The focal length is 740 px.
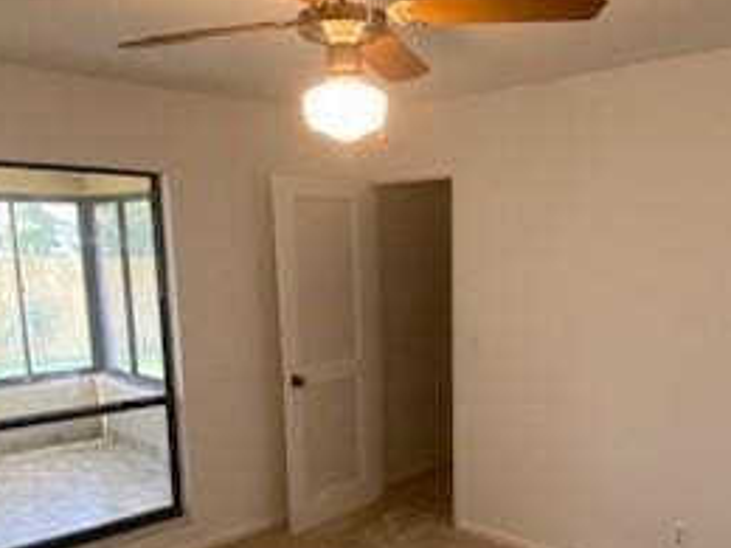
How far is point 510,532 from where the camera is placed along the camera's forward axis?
3824 mm

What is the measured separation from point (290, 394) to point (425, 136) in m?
1.59

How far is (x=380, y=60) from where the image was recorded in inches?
87.4

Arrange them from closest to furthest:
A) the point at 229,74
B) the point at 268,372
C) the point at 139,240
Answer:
the point at 229,74 < the point at 268,372 < the point at 139,240

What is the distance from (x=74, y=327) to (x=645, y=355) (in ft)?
15.0

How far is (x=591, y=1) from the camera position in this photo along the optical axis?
1647 mm

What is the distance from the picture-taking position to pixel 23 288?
19.7 ft

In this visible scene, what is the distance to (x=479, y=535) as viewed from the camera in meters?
3.94

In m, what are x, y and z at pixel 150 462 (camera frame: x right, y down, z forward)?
(-1.50, 1.38, 5.27)

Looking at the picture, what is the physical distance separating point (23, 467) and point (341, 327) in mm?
2703

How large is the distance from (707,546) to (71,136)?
3.37 metres

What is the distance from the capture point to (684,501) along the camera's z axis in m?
3.09

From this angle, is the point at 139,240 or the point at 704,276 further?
the point at 139,240

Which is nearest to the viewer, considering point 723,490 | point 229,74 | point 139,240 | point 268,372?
point 723,490

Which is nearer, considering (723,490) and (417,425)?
(723,490)

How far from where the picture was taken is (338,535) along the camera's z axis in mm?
4049

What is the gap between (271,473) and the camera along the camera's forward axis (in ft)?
13.9

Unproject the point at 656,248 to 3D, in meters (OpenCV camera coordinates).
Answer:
(1.29, -0.09, 3.17)

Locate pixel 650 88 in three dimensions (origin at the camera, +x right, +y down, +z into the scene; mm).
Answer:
(1232, -760, 3183)

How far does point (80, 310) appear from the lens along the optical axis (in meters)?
6.10

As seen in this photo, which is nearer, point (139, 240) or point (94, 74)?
point (94, 74)

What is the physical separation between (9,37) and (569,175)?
2.33 metres

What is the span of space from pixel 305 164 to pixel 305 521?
2031mm
